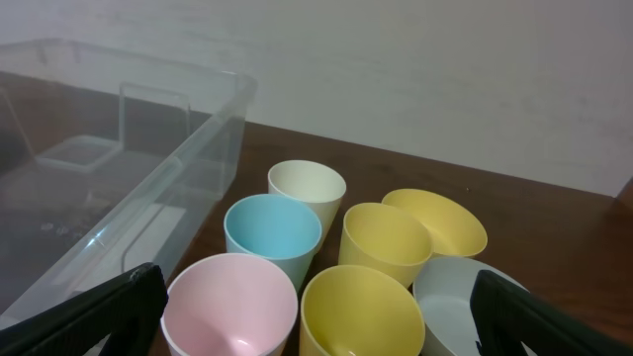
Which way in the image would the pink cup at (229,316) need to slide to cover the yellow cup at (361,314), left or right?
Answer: right
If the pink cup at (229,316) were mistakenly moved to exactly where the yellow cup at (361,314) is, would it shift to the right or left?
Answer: right
